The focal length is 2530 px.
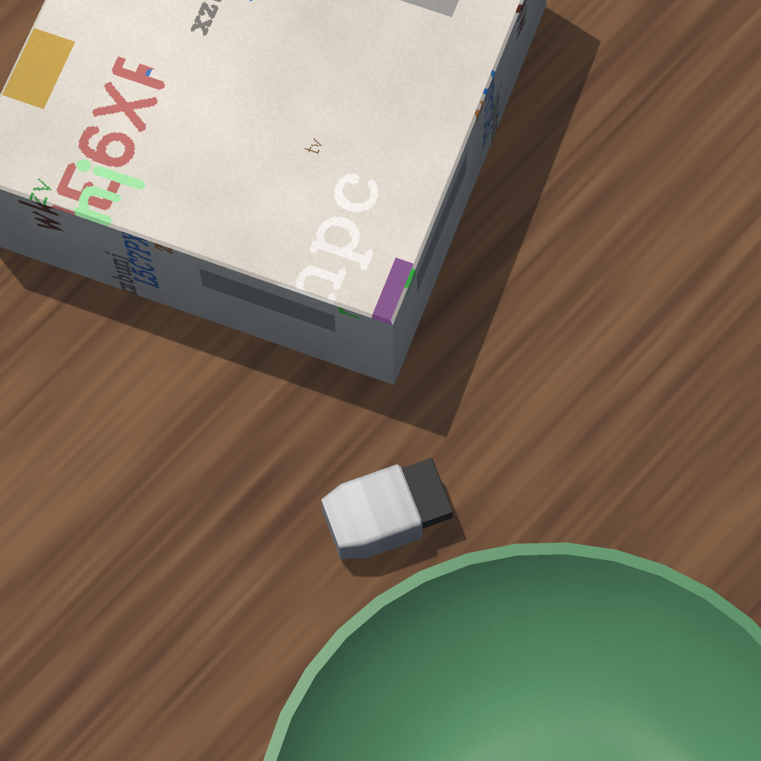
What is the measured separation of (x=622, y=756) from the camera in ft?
2.059

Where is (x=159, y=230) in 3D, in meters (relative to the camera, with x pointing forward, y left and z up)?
(0.634, 0.055, 0.038)

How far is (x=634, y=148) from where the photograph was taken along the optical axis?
68.9cm

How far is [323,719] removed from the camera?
0.615 metres

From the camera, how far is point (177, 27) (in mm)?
654

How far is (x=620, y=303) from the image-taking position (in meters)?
0.674

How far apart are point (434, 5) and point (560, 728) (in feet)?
0.616

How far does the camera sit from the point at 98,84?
2.128ft

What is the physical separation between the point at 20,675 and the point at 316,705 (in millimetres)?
81

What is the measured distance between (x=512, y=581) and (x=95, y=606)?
0.354ft

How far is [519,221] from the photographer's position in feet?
2.238

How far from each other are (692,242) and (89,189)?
163 mm

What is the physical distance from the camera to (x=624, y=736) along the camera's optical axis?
62.9 cm

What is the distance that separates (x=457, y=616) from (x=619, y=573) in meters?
0.041

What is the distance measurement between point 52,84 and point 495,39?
0.114 meters

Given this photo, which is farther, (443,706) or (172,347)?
(172,347)

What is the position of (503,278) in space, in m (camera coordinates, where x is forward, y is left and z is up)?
(0.677, -0.033, 0.027)

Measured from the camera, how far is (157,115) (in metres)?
0.645

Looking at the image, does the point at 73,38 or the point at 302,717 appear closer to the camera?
the point at 302,717

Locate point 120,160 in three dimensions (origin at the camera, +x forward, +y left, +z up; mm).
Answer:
(641, 66, 56)
